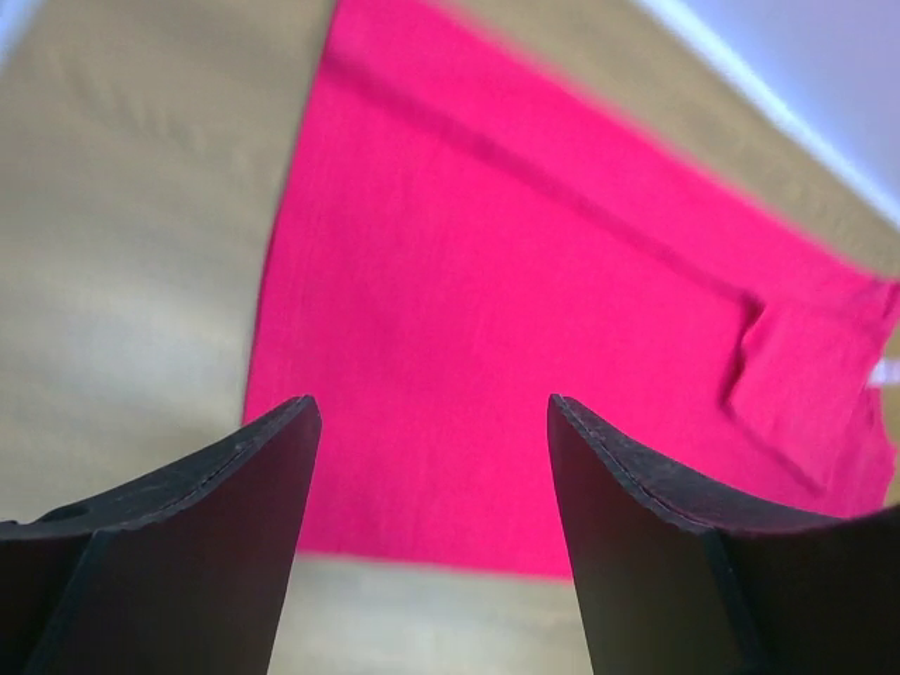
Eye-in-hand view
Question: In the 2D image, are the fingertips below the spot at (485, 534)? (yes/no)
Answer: No.

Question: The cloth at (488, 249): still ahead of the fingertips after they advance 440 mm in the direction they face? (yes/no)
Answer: No.

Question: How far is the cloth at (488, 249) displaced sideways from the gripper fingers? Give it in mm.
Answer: Just about 30 mm right.

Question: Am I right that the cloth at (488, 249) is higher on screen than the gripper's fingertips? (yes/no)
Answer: Yes.

